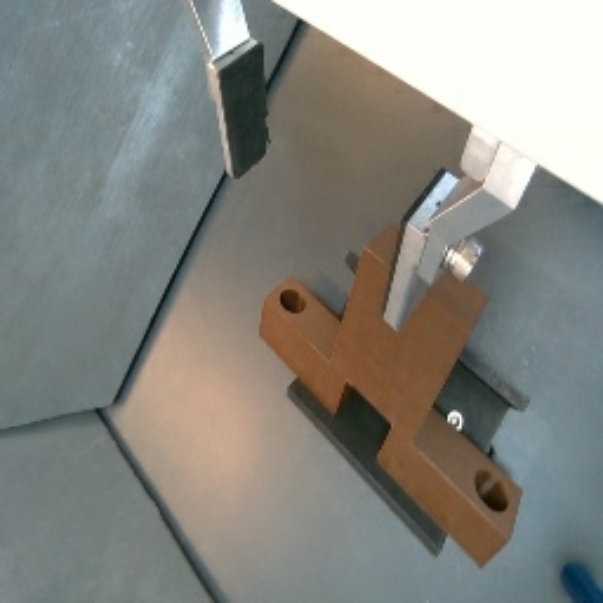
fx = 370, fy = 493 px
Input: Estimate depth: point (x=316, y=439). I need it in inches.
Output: Its depth is about 11.2 in.
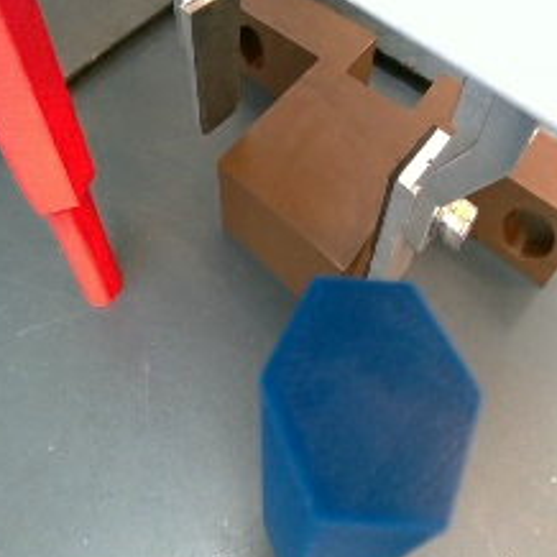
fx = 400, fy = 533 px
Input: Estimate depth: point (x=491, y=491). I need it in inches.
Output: Its depth is about 5.3 in.
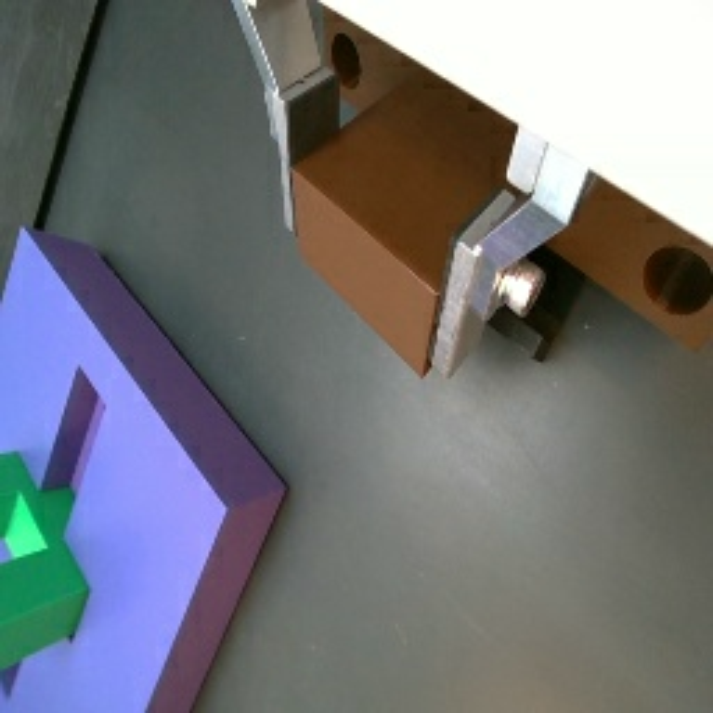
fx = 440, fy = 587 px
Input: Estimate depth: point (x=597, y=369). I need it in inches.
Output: Its depth is about 7.3 in.
